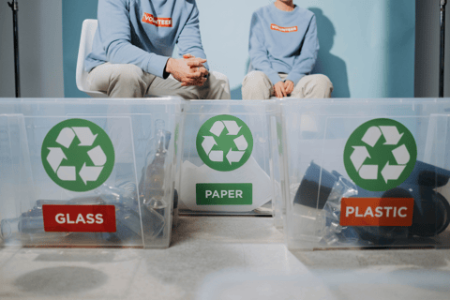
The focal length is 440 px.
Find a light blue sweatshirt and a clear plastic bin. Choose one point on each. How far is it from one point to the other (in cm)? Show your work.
Light blue sweatshirt: pixel (283, 42), depth ≈ 214.6 cm
Clear plastic bin: pixel (229, 157), depth ≈ 120.0 cm
Difference in the image plane ≈ 61.4 cm
Depth difference = 214.6 − 120.0 = 94.6 cm
Distance = √(difference in the image plane² + depth difference²) = √(61.4² + 94.6²) = 112.8 cm
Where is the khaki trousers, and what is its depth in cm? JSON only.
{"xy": [149, 83], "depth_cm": 158.6}
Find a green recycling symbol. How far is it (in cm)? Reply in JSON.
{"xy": [78, 155], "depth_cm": 100.4}
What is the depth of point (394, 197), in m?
0.999
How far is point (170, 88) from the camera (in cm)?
158.8
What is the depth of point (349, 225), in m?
1.002
